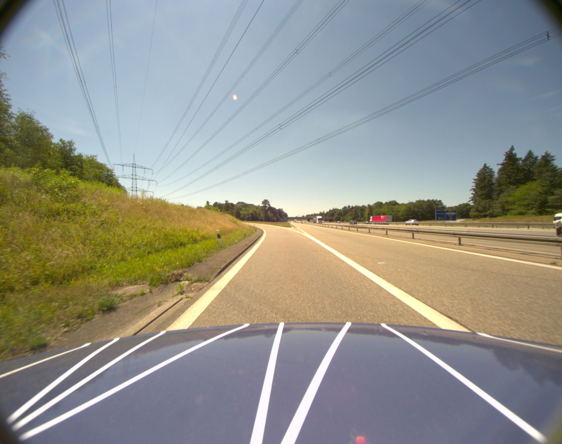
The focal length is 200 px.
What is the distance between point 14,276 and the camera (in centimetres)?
406

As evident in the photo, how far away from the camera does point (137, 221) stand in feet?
35.9

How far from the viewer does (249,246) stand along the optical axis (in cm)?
1271

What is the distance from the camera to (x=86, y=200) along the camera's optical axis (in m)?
10.5

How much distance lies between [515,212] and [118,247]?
122 metres

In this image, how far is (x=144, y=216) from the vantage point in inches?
486

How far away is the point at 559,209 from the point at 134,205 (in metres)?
109

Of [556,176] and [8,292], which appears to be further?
[556,176]

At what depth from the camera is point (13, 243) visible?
530cm

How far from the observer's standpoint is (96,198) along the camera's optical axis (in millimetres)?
10325

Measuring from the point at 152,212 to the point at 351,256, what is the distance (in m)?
12.7

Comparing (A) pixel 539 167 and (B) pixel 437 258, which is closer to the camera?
(B) pixel 437 258

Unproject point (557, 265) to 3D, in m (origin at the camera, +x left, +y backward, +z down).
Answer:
(-9.53, -6.82, 1.44)

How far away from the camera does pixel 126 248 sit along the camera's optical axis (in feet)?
23.8

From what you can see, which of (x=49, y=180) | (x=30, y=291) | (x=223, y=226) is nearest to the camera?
(x=30, y=291)

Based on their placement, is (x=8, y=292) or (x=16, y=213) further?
(x=16, y=213)

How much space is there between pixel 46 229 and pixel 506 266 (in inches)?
572

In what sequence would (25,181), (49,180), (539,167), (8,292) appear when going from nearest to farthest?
1. (8,292)
2. (25,181)
3. (49,180)
4. (539,167)

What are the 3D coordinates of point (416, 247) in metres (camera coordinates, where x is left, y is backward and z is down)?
(-8.00, -11.75, 1.35)

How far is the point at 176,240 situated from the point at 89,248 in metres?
3.71

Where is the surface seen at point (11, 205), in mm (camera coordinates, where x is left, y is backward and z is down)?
(9208, -6716, -648)

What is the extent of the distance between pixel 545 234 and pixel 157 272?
79.1 ft

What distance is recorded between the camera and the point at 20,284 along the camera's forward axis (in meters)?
3.84
